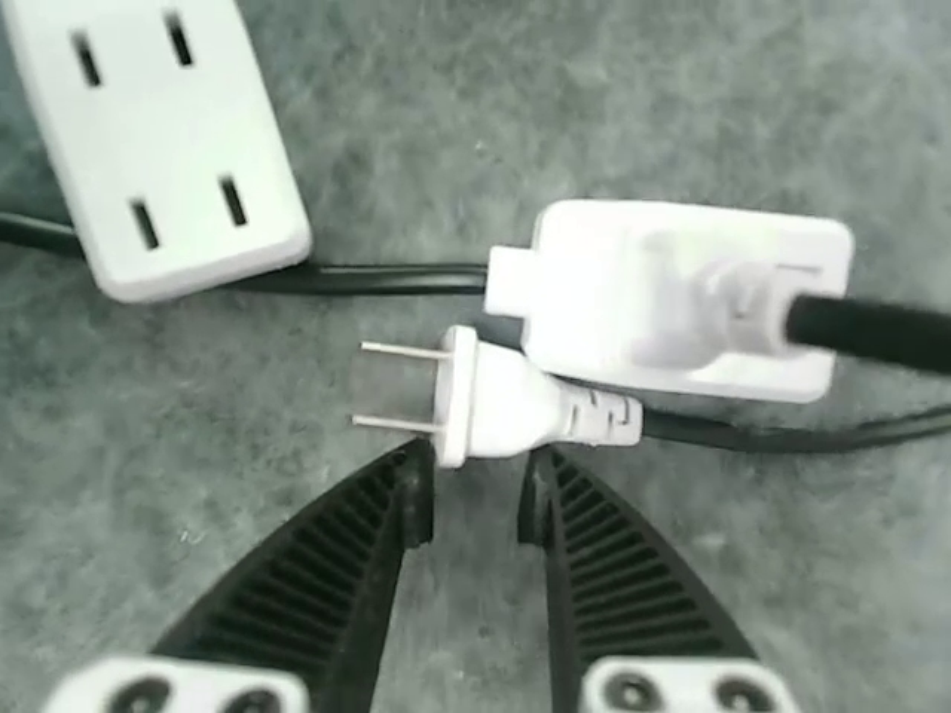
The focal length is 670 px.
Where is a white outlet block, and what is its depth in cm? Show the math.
Location: (156, 135)
Edge pixels: (50, 163), (267, 94)
Size in pixels = √((267 − 50)² + (163 − 94)²) = 228 px
Actual size ≈ 3.0 cm
Distance = focal length × actual size ÷ size in pixels = 670 × 3.0 ÷ 228 = 8.8 cm
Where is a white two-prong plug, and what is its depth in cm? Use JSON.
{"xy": [500, 413], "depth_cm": 11.1}
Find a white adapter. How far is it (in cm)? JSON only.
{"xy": [684, 305], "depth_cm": 9.5}
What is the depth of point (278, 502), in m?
0.12
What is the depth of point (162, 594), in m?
0.13
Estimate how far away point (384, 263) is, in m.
0.12
